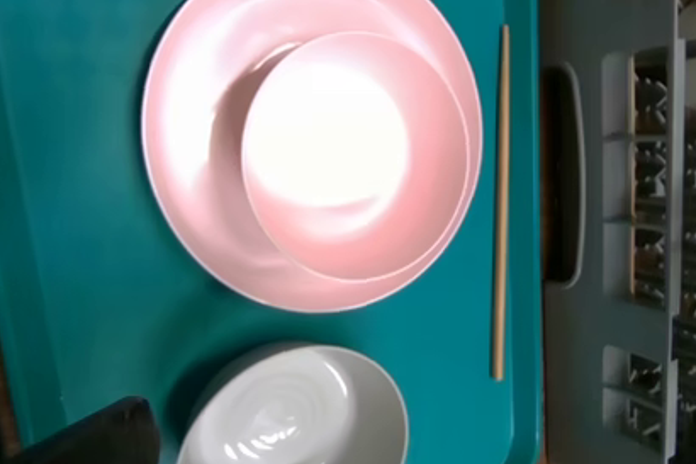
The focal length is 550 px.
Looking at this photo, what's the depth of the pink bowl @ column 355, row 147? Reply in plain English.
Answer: The range from the camera to the pink bowl @ column 355, row 147 is 31.0 cm.
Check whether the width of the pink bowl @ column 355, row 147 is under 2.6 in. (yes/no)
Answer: No.
